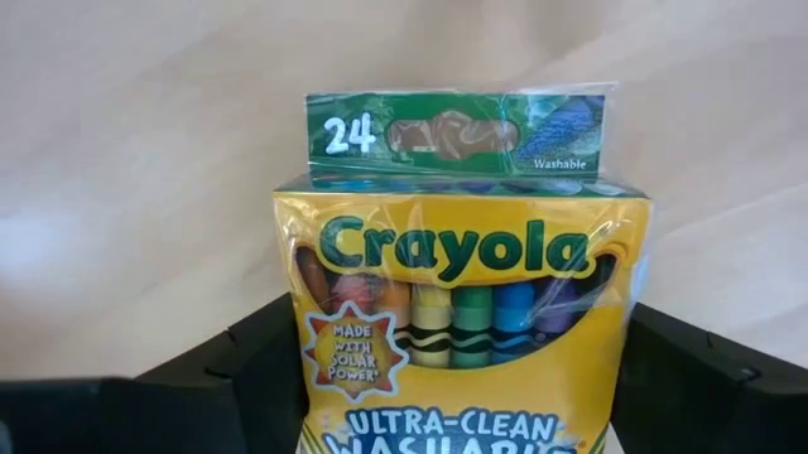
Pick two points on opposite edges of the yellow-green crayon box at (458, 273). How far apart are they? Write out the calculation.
True span ≈ 6.8 cm
Opposite edges: (288, 273), (641, 273)
Span in pixels = 641 - 288 = 353 px
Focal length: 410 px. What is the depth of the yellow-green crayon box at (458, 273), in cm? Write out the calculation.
Distance = focal length · true span / span in pixels = 410 · 6.8 / 353 = 7.9 cm
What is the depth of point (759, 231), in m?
0.111
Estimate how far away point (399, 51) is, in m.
0.100
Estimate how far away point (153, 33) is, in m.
0.099
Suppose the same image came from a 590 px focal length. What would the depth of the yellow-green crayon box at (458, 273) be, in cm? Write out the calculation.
Distance = focal length · true span / span in pixels = 590 · 6.8 / 353 = 11.4 cm
